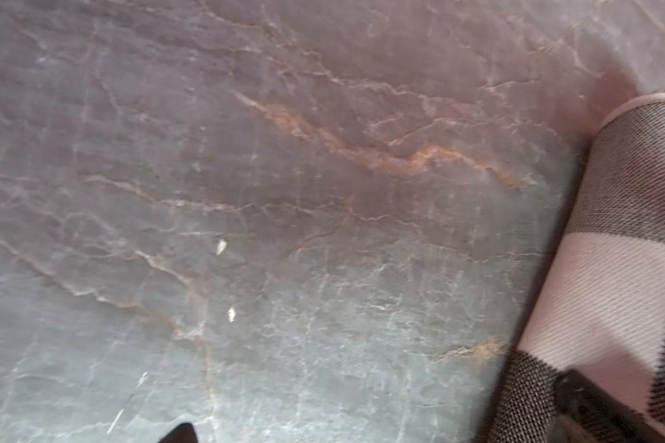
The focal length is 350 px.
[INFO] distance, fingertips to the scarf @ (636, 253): 0.173 m
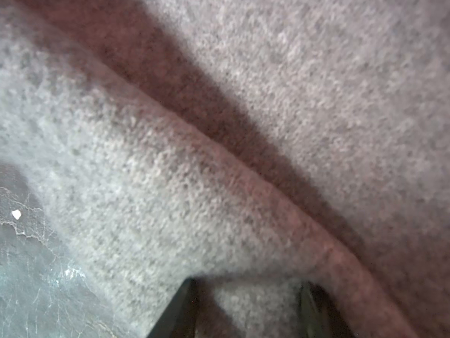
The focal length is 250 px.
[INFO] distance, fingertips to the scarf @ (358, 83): 0.085 m
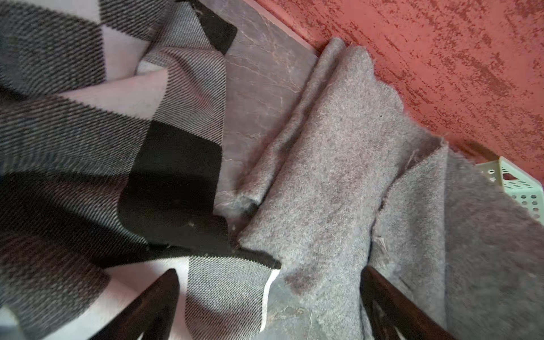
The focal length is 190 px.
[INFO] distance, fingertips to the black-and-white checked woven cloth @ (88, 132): 0.144 m
